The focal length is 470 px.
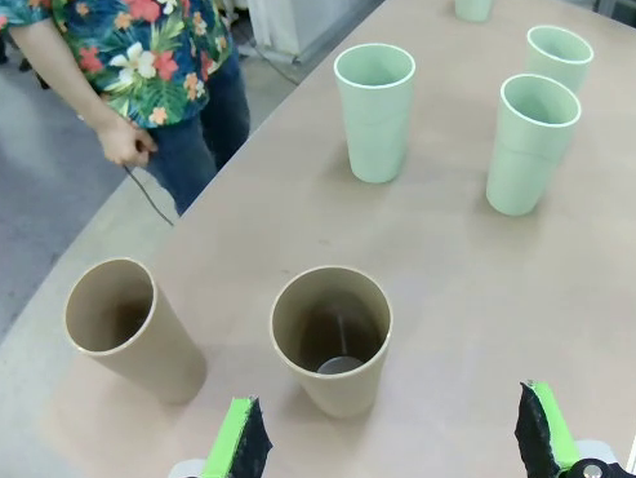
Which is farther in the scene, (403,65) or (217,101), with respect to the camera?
(217,101)

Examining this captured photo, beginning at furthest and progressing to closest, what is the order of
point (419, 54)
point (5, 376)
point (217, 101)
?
1. point (5, 376)
2. point (217, 101)
3. point (419, 54)

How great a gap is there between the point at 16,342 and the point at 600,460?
194.4cm

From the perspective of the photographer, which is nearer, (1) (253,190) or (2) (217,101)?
(1) (253,190)

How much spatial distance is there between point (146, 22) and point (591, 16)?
35.77 inches

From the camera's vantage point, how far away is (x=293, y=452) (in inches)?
16.28

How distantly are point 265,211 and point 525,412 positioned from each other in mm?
491

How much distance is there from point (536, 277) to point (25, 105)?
304.1 cm

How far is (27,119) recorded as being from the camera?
2.38 metres

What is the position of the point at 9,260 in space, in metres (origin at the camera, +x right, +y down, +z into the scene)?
(-1.376, 0.076, 1.769)

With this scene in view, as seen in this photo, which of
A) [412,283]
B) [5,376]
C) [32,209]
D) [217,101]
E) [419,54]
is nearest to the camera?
[412,283]

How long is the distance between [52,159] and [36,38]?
5.923ft

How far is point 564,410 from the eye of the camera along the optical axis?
402 millimetres

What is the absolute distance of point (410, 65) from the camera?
48.2 centimetres

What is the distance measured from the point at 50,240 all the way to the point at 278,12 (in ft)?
4.97

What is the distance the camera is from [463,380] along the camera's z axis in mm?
436

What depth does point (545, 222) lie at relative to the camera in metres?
0.54

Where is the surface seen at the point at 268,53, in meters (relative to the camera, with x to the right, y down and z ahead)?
(-0.272, -0.999, 2.388)

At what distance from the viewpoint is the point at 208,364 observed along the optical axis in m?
0.47

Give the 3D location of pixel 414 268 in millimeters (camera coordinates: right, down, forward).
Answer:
(109, 32, 518)

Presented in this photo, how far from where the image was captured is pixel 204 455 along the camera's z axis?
1.368 ft

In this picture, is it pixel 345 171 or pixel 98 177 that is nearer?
pixel 345 171

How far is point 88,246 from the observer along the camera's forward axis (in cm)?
175.1
